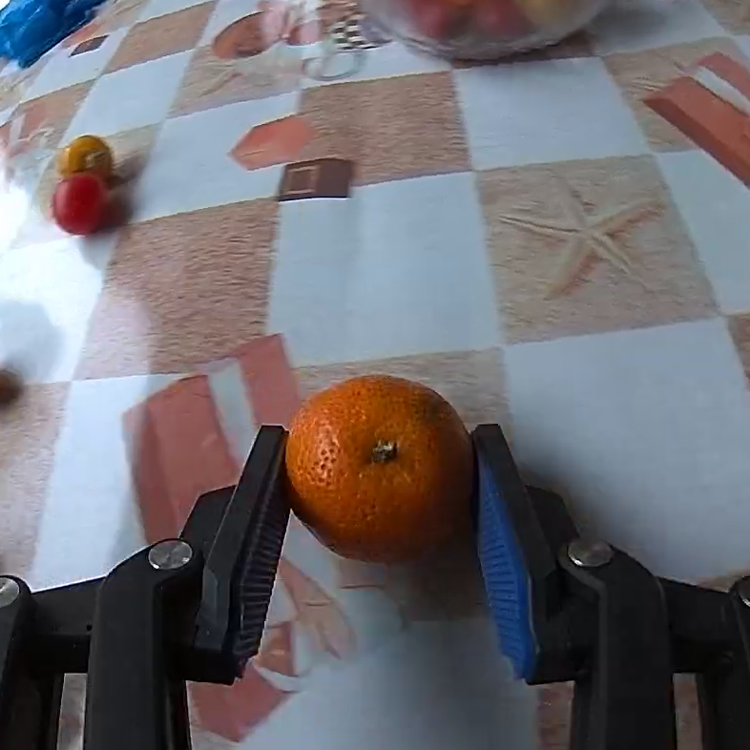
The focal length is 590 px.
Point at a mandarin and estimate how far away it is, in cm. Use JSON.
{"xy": [380, 468], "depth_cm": 9.8}
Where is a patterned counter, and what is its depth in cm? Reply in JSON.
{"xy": [631, 256], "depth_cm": 15.5}
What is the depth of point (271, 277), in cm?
17.4
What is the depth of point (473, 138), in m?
0.197
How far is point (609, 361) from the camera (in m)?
0.138
